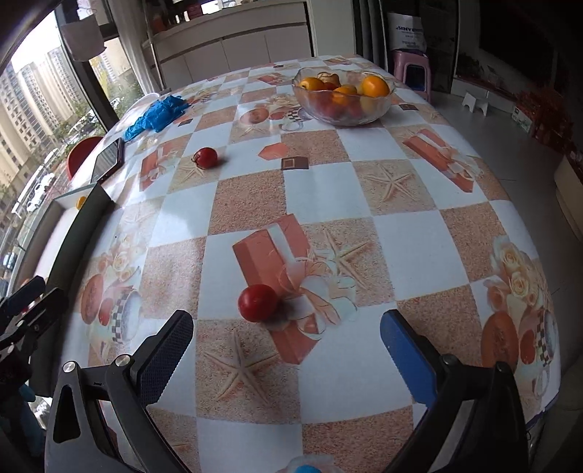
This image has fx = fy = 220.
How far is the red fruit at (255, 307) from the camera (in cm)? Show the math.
Actual size: about 2.3 cm
Edge pixels: (244, 318), (273, 290)
Size in pixels = sqrt((273 - 244)^2 + (318 - 290)^2) = 40 px
Distance = focal length * actual size / size in pixels = 220 * 2.3 / 40 = 12.6 cm
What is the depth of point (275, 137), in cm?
23.1
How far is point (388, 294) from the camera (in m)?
0.128
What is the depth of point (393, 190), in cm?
16.9
